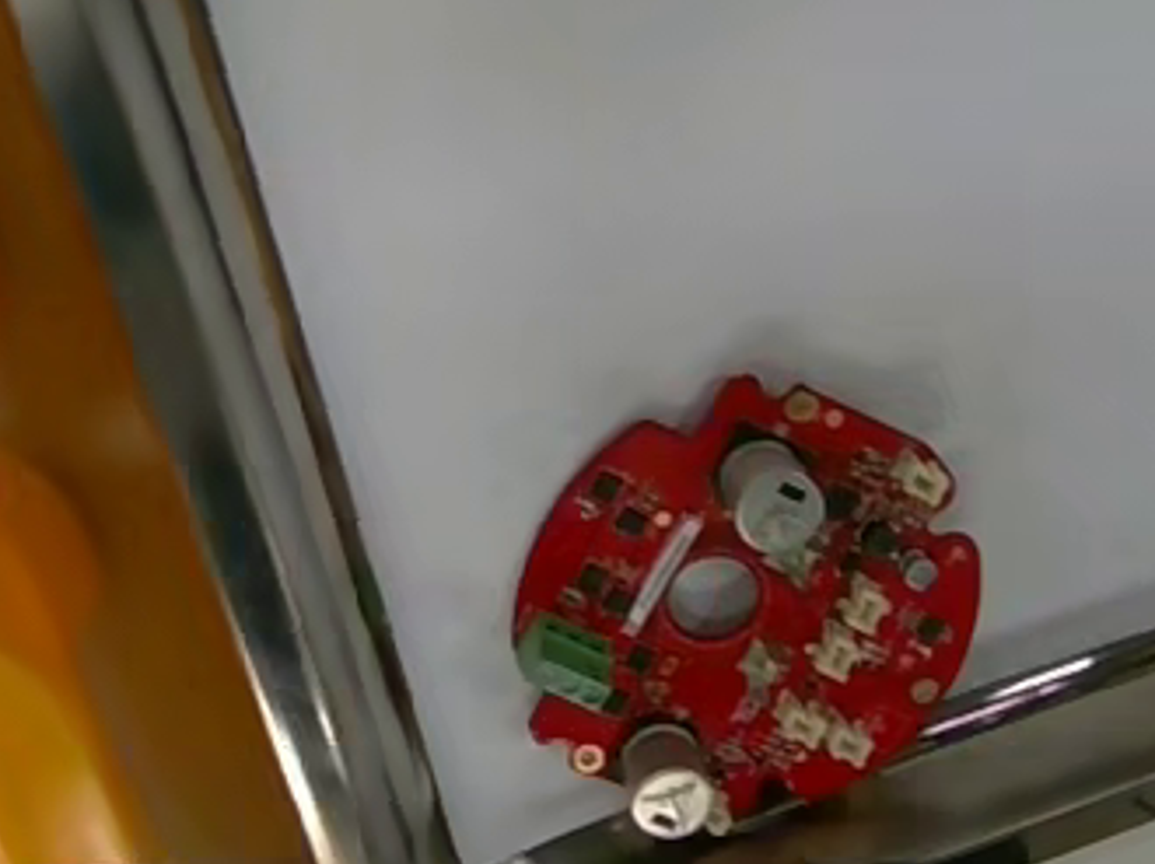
Question: Estimate, in the real 3D scene, the distance from the metal tray at (176, 232) to the round red circuit board at (750, 648).
[A] 3.3 in
[B] 5.7 in
Answer: B

Question: From this photo, how wide is the round red circuit board?
[A] 6.2 in
[B] 3.4 in
Answer: B

Question: If I'm looking through this camera, how far away is the metal tray?
[A] 4.8 in
[B] 7.9 in
Answer: B

